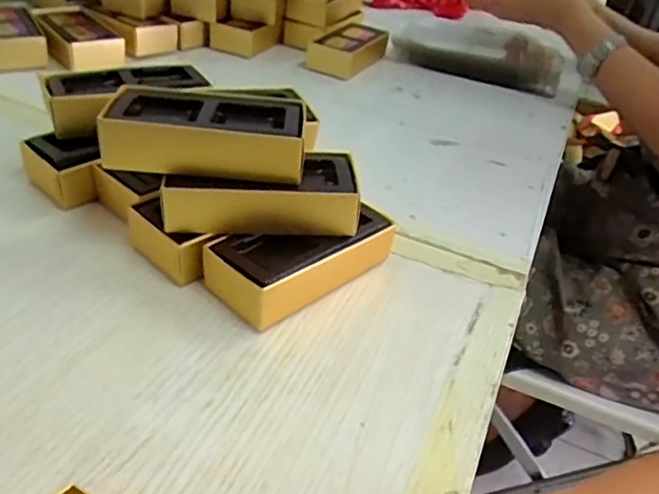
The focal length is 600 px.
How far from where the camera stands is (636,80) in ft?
2.121

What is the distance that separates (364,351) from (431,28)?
0.573m

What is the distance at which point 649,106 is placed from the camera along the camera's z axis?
2.137ft

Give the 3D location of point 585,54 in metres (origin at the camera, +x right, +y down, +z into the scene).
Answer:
(0.279, -0.210, 0.655)

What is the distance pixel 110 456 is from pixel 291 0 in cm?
58.7

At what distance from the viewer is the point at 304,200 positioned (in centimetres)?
35.0

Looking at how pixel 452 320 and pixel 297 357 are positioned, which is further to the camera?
pixel 452 320

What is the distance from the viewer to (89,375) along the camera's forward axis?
305 millimetres

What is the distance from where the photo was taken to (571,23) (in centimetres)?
66.3

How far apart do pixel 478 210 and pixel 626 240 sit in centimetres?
36.7

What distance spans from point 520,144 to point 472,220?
0.582ft

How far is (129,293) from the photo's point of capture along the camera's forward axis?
36.1 cm

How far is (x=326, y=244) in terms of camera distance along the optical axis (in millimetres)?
369

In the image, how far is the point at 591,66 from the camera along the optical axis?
0.666 m

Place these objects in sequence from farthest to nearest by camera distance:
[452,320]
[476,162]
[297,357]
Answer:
1. [476,162]
2. [452,320]
3. [297,357]

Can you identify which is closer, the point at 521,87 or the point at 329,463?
the point at 329,463

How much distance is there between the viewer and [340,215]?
1.185ft

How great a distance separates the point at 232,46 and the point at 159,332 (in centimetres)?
46.3

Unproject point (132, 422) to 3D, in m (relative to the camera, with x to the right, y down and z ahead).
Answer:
(-0.095, 0.084, 0.288)

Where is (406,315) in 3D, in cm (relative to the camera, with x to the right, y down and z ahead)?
(4.8, 4.3, 37.4)

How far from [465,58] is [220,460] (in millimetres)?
597

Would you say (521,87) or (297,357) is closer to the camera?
(297,357)

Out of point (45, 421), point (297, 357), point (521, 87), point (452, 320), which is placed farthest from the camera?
point (521, 87)
